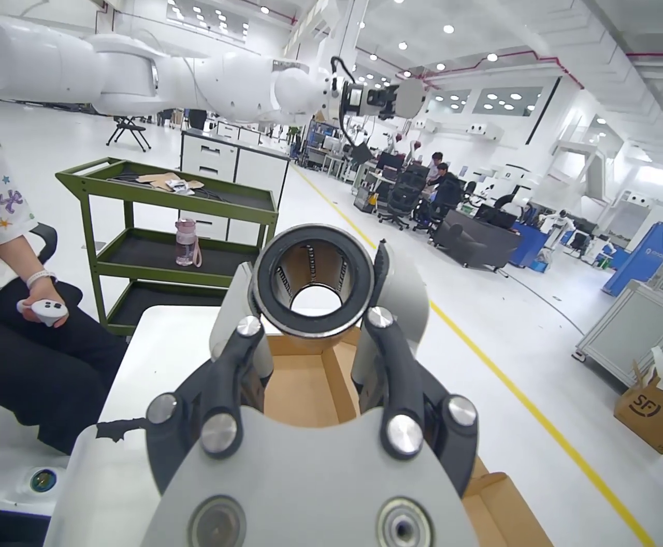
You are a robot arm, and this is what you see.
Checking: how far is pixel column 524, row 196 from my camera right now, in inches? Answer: About 115.2 in
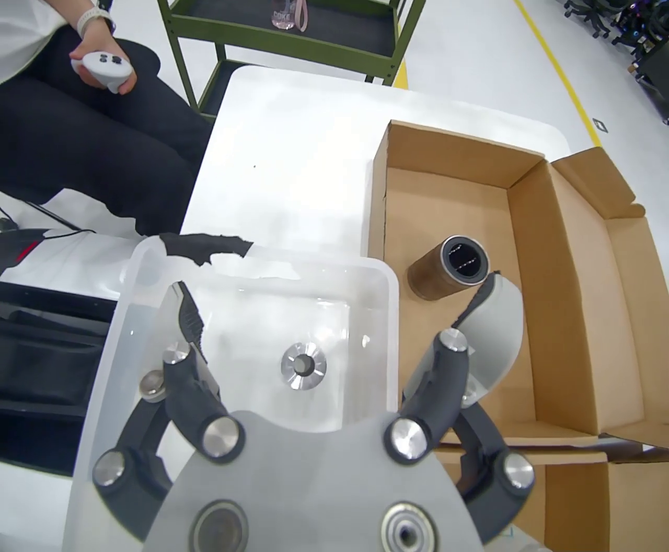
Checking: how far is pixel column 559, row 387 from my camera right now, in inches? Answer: About 9.2 in
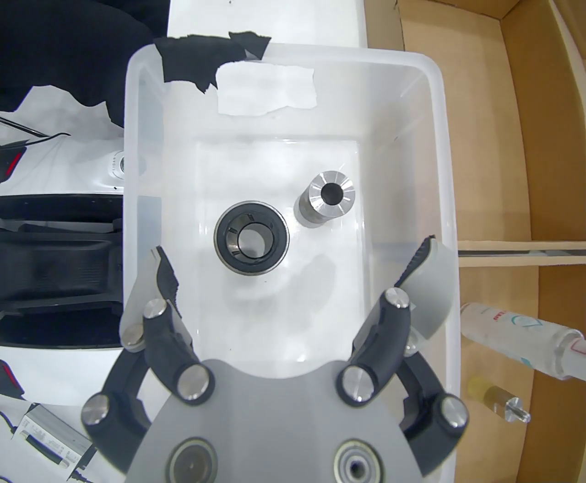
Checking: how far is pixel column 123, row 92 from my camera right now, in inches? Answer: About 13.6 in
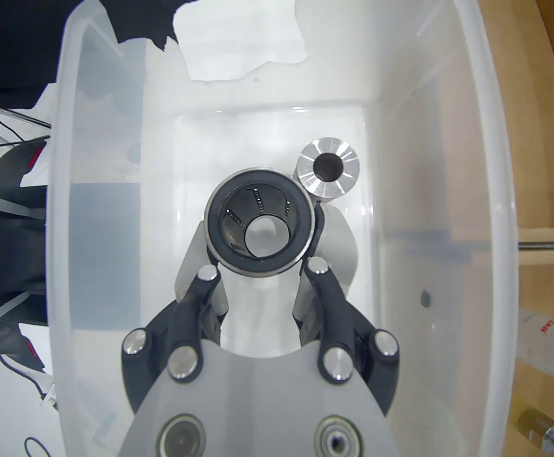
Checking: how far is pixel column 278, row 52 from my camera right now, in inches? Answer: About 4.9 in
